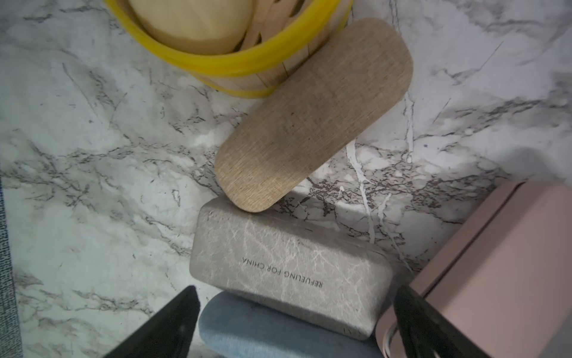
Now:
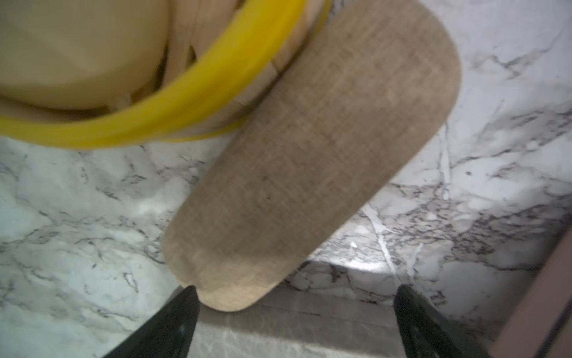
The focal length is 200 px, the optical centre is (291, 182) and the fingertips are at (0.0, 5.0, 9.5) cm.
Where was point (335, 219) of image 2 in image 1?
[330, 146]
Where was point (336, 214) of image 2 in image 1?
[332, 142]
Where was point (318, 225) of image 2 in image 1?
[320, 148]
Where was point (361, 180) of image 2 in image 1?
[348, 122]
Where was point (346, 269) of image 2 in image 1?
[334, 207]
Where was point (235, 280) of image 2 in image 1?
[262, 182]
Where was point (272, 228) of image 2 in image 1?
[292, 146]
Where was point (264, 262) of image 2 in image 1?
[283, 170]
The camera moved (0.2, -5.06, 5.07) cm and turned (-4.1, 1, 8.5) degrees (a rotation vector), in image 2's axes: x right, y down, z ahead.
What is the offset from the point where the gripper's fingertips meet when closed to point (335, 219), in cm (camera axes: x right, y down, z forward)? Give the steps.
In image 1: (330, 146)
Lens distortion: small
With the camera's turn undone = (330, 146) rotated by (4.1, -1, -8.5) degrees = (320, 126)
Shift in y = 126 - 219 = -93 px
Pixels from centre = 126 - 182 = -56 px
Depth = (focal length × move down - pixels from centre × move ahead) / shift = (200 × (-5.06) - (-56) × 5.07) / (-93) = (-1012 - (-283.92)) / (-93) = -728.08 / (-93) = 7.8 cm
Right of the camera = (x - centre x) × depth / focal length = (335 - 291) × 7.8 / 200 = 1.7 cm
Down from the camera = (y - centre y) × depth / focal length = (219 - 182) × 7.8 / 200 = 1.4 cm
Offset = (right, down, depth) - fingertips = (1.7, 1.4, 7.8) - (0.0, 5.0, 9.5) = (1.7, -3.6, -1.7) cm
Between the fingers? no
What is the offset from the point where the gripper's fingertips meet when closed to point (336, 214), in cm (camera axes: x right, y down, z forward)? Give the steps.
In image 1: (332, 142)
Lens distortion: small
With the camera's turn undone = (332, 142) rotated by (4.1, -1, -8.5) degrees = (322, 122)
Shift in y = 122 - 214 = -92 px
Pixels from centre = 122 - 182 = -60 px
Depth = (focal length × move down - pixels from centre × move ahead) / shift = (200 × (-5.06) - (-60) × 5.07) / (-92) = (-1012 - (-304.2)) / (-92) = -707.8 / (-92) = 7.7 cm
Right of the camera = (x - centre x) × depth / focal length = (336 - 291) × 7.7 / 200 = 1.7 cm
Down from the camera = (y - centre y) × depth / focal length = (214 - 182) × 7.7 / 200 = 1.2 cm
Offset = (right, down, depth) - fingertips = (1.7, 1.2, 7.7) - (0.0, 5.0, 9.5) = (1.7, -3.8, -1.8) cm
Between the fingers? no
